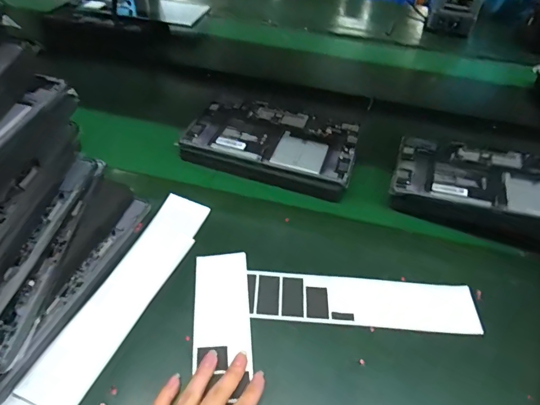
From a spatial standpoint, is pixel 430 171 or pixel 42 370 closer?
pixel 42 370

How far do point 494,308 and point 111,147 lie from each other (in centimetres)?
53.0

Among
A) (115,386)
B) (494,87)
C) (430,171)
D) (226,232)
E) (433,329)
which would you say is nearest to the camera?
(115,386)

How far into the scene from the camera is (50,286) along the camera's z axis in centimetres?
37.8

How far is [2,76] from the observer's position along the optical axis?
1.029ft

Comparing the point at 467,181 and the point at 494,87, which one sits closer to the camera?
the point at 467,181

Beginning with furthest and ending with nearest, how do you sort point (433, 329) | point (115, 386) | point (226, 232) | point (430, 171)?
point (430, 171) → point (226, 232) → point (433, 329) → point (115, 386)

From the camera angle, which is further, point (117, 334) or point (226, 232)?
point (226, 232)

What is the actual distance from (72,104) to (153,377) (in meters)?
0.261

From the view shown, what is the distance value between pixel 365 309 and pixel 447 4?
916mm

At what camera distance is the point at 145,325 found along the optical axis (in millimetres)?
407

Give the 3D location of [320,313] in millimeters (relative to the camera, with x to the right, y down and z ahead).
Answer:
(54, 119, 428)

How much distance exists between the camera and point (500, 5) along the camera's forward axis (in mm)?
1142

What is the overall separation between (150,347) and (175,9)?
39.03 inches

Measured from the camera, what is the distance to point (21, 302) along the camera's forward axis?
14.16 inches

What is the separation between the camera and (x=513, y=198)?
0.513 metres

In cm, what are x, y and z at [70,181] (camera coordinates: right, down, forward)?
(-21.6, -2.3, 43.0)

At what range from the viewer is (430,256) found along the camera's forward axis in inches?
19.16

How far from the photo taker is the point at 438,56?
107.8 cm

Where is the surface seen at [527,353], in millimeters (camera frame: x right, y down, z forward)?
(260, 152, 401)

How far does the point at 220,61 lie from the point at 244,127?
1.645 feet

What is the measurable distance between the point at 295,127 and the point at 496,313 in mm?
376

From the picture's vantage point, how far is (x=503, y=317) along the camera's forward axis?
0.431 m
